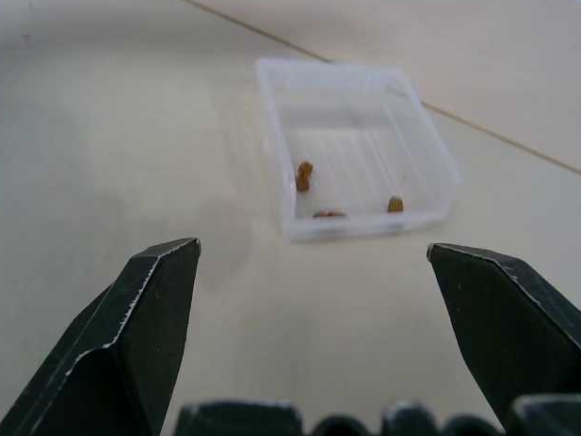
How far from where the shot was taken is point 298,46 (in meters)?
0.321

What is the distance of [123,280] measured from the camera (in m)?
0.068

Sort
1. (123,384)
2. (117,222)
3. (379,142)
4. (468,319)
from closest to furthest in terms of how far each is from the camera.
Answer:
(123,384) < (468,319) < (117,222) < (379,142)

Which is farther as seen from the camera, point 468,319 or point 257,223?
point 257,223

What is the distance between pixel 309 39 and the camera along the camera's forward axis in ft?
1.084

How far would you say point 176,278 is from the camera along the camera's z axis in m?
0.082

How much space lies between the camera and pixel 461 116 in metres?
0.319

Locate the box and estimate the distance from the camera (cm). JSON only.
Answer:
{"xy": [355, 145], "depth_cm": 27.0}

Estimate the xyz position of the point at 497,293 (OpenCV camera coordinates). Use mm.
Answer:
(41, 15, 74)

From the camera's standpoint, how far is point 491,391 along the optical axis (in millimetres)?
76

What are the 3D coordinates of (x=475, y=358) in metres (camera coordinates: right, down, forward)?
(0.041, 0.031, 0.082)

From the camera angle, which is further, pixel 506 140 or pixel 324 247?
pixel 506 140

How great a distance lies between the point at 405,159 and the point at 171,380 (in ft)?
0.781

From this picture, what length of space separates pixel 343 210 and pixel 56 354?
0.191 m

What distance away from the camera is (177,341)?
8.2 centimetres

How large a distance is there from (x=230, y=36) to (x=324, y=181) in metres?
0.160

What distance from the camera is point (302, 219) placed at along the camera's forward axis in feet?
0.722
